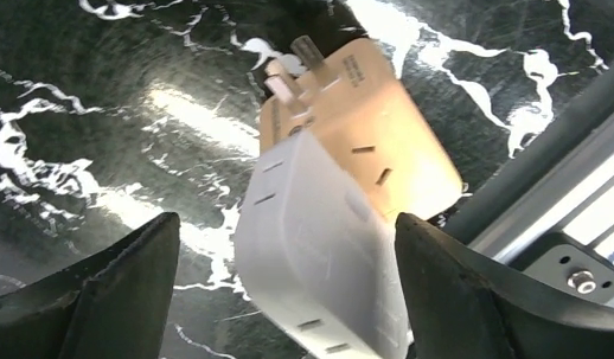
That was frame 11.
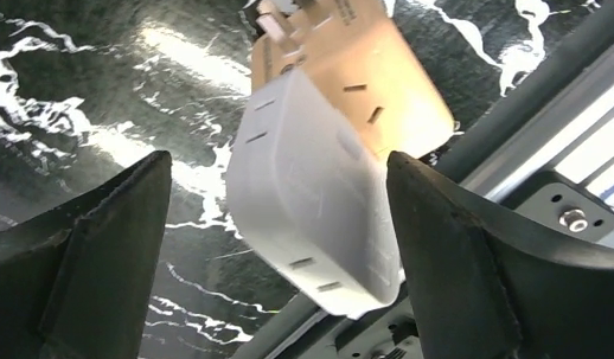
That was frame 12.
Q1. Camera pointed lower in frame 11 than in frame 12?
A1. no

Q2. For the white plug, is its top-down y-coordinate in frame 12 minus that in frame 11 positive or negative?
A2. negative

